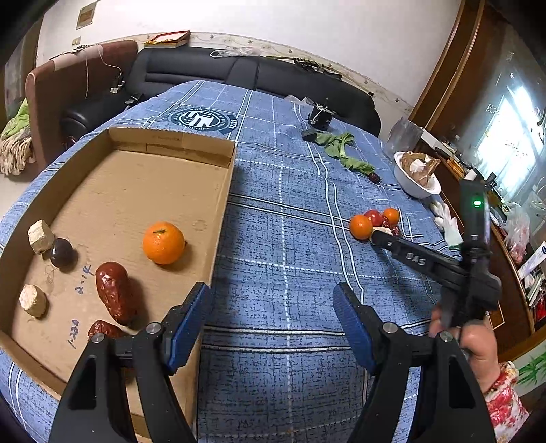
How far from the camera would you say pixel (x=410, y=87) is? (Unit: cm) Answer in JSON.
Answer:
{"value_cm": 110.1}
Is pixel (x=396, y=191) more than 70 cm from where the picture was taken? Answer in JSON.
Answer:
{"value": false}
How far off is pixel (x=410, y=87) from pixel (x=127, y=202)? (Unit: cm) Answer in JSON.
Answer:
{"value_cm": 190.3}
At what distance from the camera does pixel (x=127, y=202) appear? (Unit: cm) Answer in JSON.
Answer:
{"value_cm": 18.6}
Find which of pixel (x=407, y=205) and pixel (x=284, y=326) lies farther from the camera. Answer in JSON.
Answer:
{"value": "pixel (x=407, y=205)"}
What's the range from the camera to pixel (x=218, y=117)? (Unit: cm) Answer in JSON.
Answer:
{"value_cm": 38.9}
